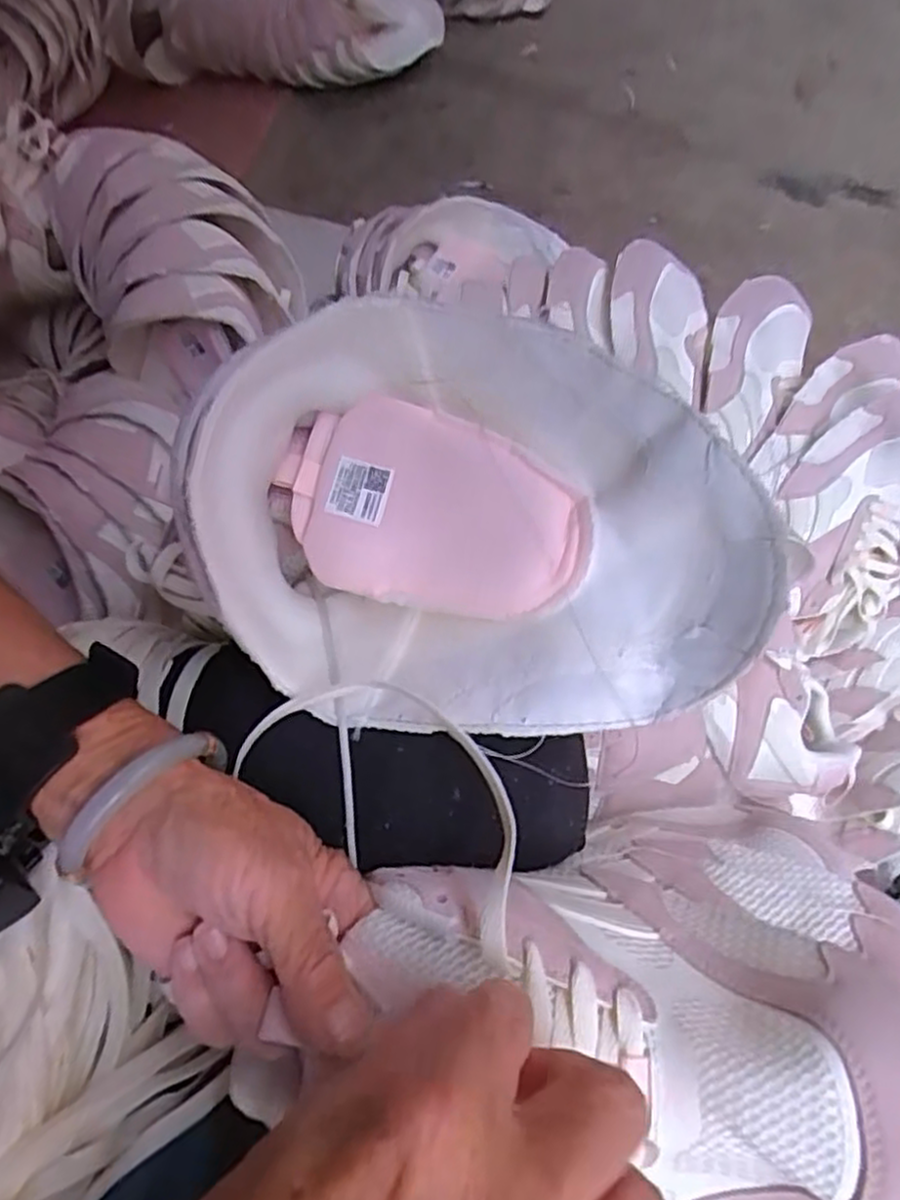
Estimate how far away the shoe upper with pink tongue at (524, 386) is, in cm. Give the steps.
Endpoints: (185, 535), (786, 535)
Actual size ~ 24.1 cm
Size in the image = 786 - 185 = 601 px
Focal length ~ 720 px
Depth = focal length * actual size / size in the image = 720 * 24.1 / 601 = 28.9 cm
